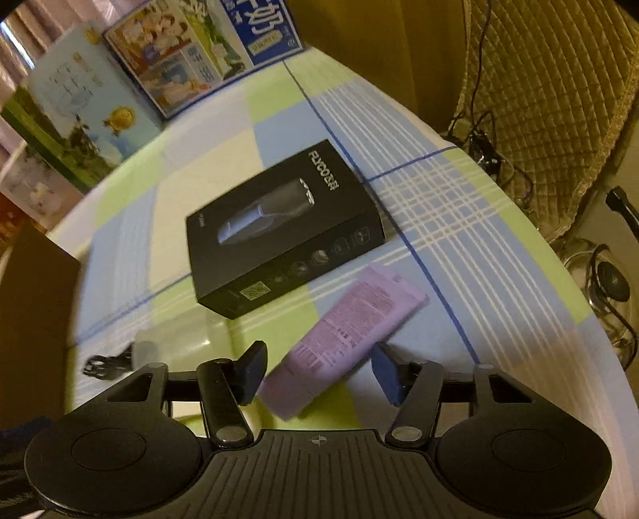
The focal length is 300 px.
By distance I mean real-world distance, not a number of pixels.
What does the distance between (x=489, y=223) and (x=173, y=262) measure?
27.2 cm

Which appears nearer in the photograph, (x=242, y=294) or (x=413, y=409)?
(x=413, y=409)

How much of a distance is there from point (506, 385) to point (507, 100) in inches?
27.34

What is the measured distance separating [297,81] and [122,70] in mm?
293

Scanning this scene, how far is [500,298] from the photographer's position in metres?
0.161

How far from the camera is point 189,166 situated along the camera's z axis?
1.080ft

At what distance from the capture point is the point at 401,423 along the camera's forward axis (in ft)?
0.201

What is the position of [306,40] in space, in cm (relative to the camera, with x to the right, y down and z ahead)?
(-2.8, -47.9, 46.8)

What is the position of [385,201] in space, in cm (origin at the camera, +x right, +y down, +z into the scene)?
(5.0, -5.7, 21.9)

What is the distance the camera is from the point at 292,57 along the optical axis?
0.404m

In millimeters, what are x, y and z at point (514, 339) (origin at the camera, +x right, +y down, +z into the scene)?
(116, 38, 147)

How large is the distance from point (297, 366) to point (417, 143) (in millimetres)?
212

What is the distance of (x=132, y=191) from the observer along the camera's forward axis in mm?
358

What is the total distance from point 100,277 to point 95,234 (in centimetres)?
10.0

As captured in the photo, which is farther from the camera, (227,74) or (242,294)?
(227,74)

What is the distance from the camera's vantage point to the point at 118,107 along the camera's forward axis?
341 millimetres

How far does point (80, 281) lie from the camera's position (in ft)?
1.025

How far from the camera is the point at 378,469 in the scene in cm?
4.7

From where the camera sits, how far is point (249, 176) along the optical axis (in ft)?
0.921

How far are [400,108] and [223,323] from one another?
26.4 cm

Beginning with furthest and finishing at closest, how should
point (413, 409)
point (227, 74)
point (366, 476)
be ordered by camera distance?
point (227, 74) → point (413, 409) → point (366, 476)

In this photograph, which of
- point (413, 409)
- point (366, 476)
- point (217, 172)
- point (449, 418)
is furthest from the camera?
point (217, 172)

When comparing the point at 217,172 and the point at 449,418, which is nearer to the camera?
the point at 449,418
